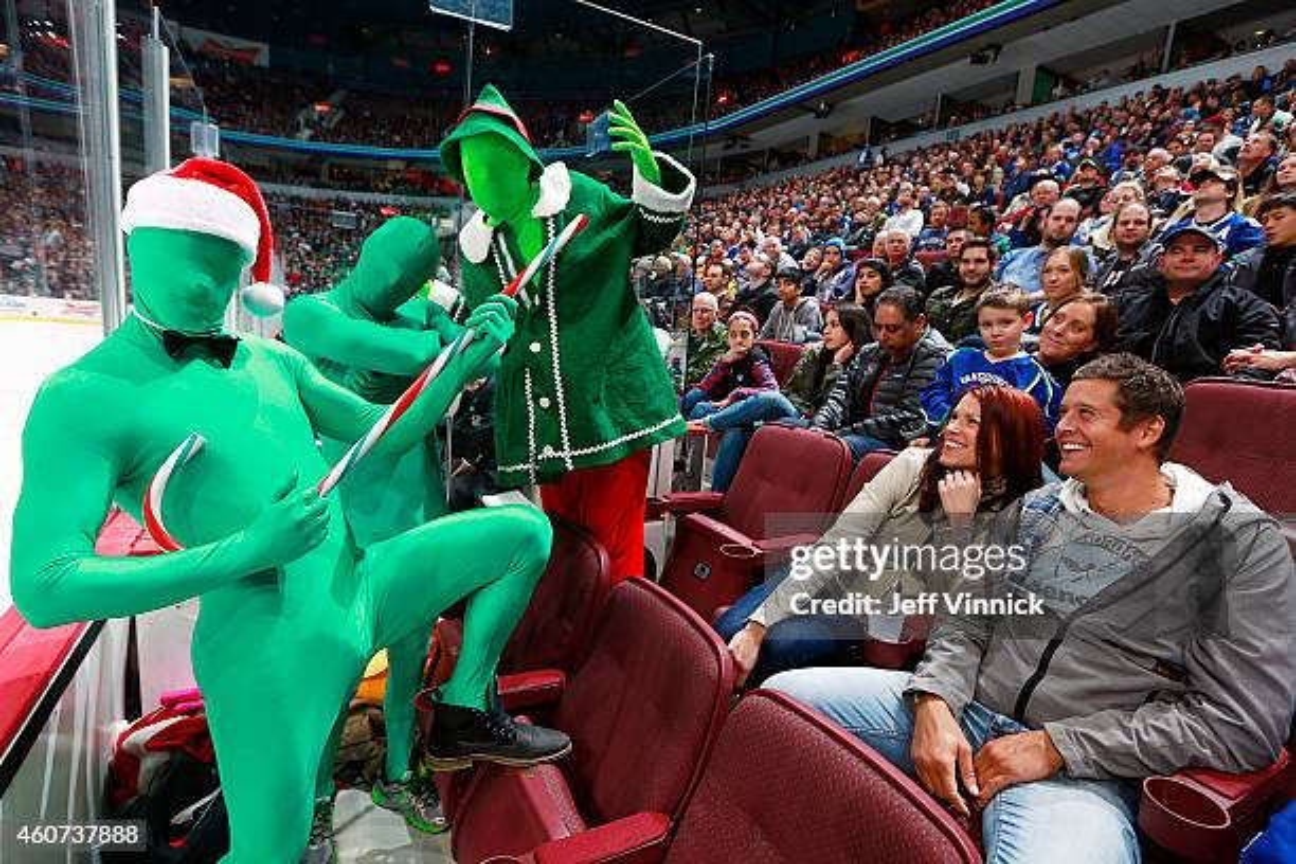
Input: Let's figure out how wide the black sneaker @ column 490, row 740 is. Round it.
Output: 0.1 m.
Input: Please estimate how far the black bow tie @ column 202, row 344 lies from the black sneaker @ column 490, row 740. Round it.
Output: 0.9 m.
Input: Determine the length of the black bow tie. Round it.
Output: 0.1 m.
Input: Tell me which of the red and white santa hat @ column 210, row 214 and the black sneaker @ column 490, row 740 is more distant from the lens.
Output: The black sneaker.
